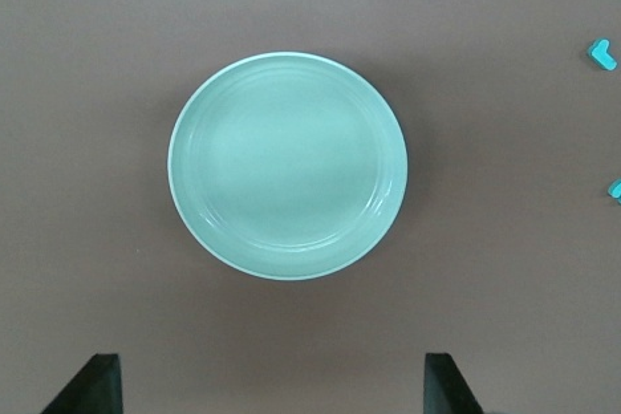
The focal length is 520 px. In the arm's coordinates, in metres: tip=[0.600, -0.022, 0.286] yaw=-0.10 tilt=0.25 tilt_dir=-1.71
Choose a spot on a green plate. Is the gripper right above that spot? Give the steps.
Green plate: at (285, 163)
Where the gripper would land: (296, 133)
Gap right in the picture ≈ -0.009 m
Gap up in the picture ≈ -0.026 m
Picture right, in the arm's axes = (cos(yaw), sin(yaw)) = (cos(-0.10), sin(-0.10)) = (0.995, -0.100)
Picture up, in the arm's axes = (-sin(yaw), cos(yaw)) = (0.100, 0.995)
Move = gap right × picture right + gap up × picture up = -0.009 × (0.995, -0.100) + (-0.026) × (0.100, 0.995) = (-0.012, -0.025) m
Goal = tip + move = (0.600, -0.022) + (-0.012, -0.025) = (0.588, -0.047) m
Distance to move = √((-0.012)² + (-0.025)²) = 0.028 m
Lined up (within 0.02 m)? 0.028 ≥ 0.02, so no
